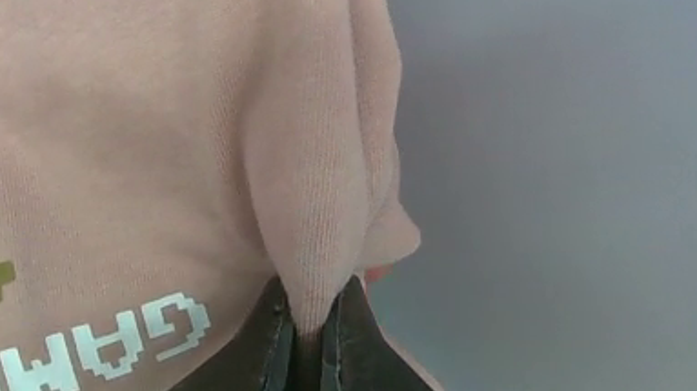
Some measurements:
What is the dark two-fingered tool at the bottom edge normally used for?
It is used for gripping and picking things up.
By how much should the gripper move forward to bring its tips level with the limp dusty pink t-shirt located at (48, 104)? (in centimetres)
3.4
Where does the limp dusty pink t-shirt located at (48, 104) sit, left or right, with respect to the gripper?
left
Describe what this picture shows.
Two dark gripper fingers pinch a fold of pinkish-beige knit fabric with pale blocky lettering, against a plain grey-blue surface.
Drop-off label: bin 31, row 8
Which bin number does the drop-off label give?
Bin 31
